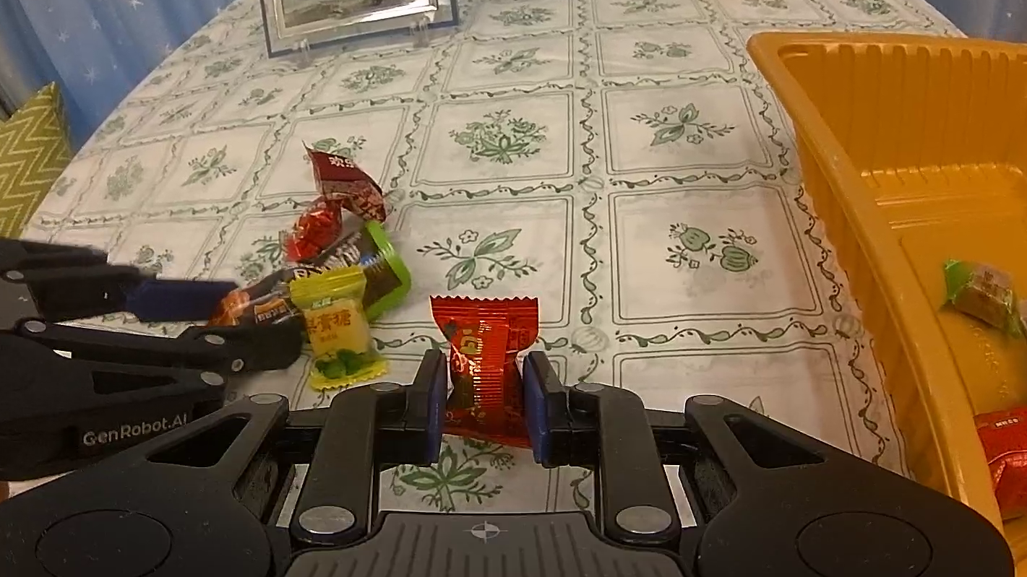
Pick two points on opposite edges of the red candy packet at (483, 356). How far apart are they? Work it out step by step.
Real size ≈ 3.8 cm
Edges: (482, 440), (484, 299)
Size in the image = √((484 − 482)² + (440 − 299)²) = 141 px
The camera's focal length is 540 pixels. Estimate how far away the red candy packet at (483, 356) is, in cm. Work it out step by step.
Depth = focal length × real size / size in the image = 540 × 3.8 / 141 = 14.6 cm
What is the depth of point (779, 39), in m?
0.198
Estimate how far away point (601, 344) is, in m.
0.187
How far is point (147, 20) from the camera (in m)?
0.752
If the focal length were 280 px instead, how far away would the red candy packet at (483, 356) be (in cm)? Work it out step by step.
Depth = focal length × real size / size in the image = 280 × 3.8 / 141 = 7.5 cm
